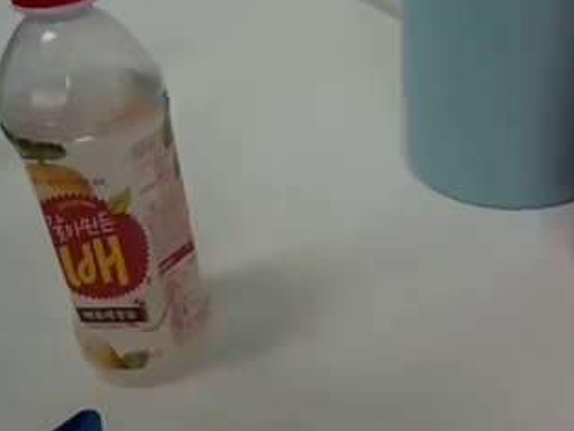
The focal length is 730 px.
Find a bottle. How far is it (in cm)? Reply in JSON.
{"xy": [99, 173], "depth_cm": 28.9}
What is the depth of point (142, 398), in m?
0.352
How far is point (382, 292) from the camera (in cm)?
41.3
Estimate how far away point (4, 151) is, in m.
0.551
